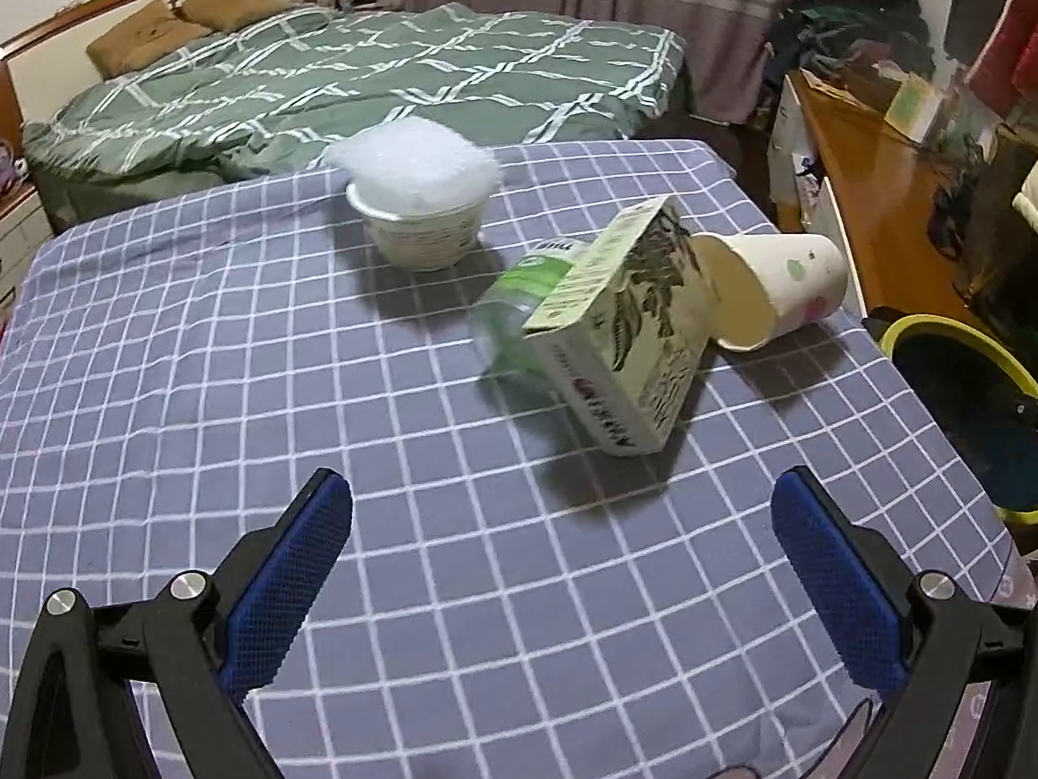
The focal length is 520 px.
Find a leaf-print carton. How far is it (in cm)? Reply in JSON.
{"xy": [628, 335], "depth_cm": 21.5}
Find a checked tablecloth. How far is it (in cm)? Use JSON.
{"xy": [223, 369], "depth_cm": 25.1}
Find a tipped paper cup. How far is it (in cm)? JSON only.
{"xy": [772, 289], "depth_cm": 25.0}
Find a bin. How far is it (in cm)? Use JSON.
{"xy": [975, 420], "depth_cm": 41.7}
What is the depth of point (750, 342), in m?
0.27
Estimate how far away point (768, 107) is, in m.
2.34
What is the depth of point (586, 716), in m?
0.15
